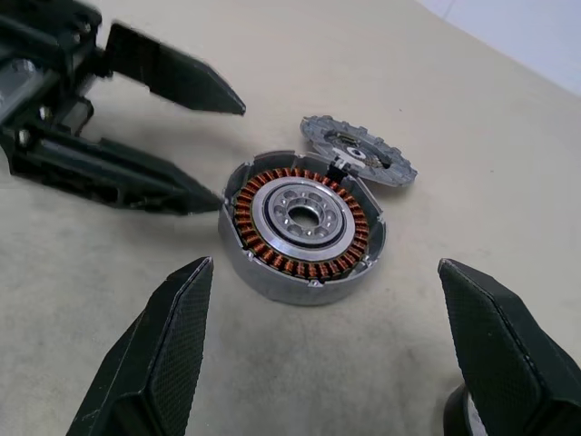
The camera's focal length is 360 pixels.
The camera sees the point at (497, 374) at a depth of 7 centimetres.
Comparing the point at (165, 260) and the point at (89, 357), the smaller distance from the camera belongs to the point at (89, 357).
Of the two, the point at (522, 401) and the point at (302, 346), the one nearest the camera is the point at (522, 401).
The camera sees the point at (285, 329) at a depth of 17 centimetres.
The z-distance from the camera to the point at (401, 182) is 23 centimetres.
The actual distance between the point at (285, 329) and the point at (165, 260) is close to 7 centimetres.
